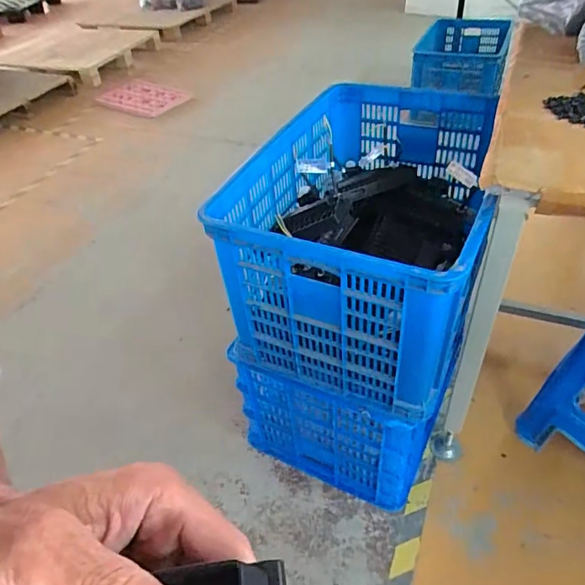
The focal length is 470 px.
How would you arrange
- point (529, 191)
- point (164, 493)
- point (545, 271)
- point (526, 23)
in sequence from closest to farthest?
point (164, 493), point (529, 191), point (526, 23), point (545, 271)

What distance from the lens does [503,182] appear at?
63.5 cm

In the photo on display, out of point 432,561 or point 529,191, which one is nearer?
point 529,191

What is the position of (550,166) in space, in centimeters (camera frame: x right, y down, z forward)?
(35.4, -17.3, 64.3)

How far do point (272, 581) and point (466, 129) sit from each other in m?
1.095

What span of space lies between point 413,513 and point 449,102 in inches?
36.53

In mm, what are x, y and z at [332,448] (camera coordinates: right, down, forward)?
(88, 345, 1040)

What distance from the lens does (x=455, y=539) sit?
3.451 ft

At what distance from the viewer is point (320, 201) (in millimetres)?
918

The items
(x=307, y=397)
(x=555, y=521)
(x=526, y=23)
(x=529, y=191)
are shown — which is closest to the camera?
(x=529, y=191)

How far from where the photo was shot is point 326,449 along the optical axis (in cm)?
105.4

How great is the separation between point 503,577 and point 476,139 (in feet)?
3.123

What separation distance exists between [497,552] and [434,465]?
0.711 feet

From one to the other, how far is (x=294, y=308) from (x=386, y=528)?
608 millimetres

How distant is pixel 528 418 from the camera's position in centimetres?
113.0

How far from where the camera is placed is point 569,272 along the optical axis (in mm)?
2030

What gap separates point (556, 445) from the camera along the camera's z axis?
1146 mm

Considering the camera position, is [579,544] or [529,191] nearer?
[529,191]

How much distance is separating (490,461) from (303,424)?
0.510m

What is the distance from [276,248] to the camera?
27.70 inches

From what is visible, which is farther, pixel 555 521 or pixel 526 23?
pixel 526 23

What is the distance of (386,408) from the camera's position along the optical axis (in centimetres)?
84.6

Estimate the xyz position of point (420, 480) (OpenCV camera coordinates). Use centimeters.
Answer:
(31.0, 45.5, 113.7)
